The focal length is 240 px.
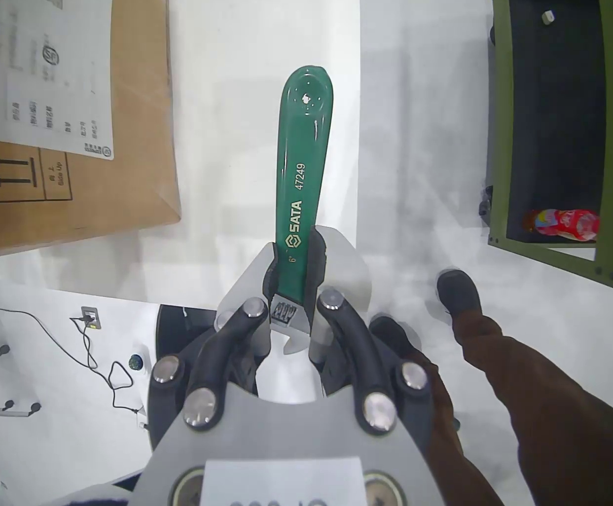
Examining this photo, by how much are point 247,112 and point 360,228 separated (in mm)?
621

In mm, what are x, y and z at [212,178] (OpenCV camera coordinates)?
(-92, -72, 224)

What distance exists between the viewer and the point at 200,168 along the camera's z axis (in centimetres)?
22.5

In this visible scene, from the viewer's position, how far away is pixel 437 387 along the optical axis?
64.7cm

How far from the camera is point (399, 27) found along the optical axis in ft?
2.082

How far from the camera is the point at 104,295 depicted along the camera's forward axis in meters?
0.287

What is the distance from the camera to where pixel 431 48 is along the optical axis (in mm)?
639

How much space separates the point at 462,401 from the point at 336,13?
1.154 meters

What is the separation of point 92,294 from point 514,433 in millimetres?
1360

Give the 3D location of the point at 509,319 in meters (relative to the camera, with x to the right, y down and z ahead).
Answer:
(0.664, 0.219, 0.765)

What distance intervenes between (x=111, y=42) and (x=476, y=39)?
90.7cm

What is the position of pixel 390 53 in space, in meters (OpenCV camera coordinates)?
(0.247, -0.588, 0.655)

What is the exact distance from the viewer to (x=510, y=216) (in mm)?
576

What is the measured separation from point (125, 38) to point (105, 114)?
0.067 metres

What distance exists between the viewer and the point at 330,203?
207 mm

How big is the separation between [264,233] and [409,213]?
646 mm

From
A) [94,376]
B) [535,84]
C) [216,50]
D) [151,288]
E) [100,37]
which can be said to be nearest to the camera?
[100,37]

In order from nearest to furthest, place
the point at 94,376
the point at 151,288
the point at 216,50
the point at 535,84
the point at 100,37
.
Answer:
the point at 100,37 → the point at 216,50 → the point at 151,288 → the point at 535,84 → the point at 94,376

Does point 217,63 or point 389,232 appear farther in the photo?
point 389,232

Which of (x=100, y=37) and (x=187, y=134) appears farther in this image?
(x=187, y=134)

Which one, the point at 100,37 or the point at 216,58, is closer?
the point at 100,37

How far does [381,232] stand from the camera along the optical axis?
776 millimetres

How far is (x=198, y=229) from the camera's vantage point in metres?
0.239
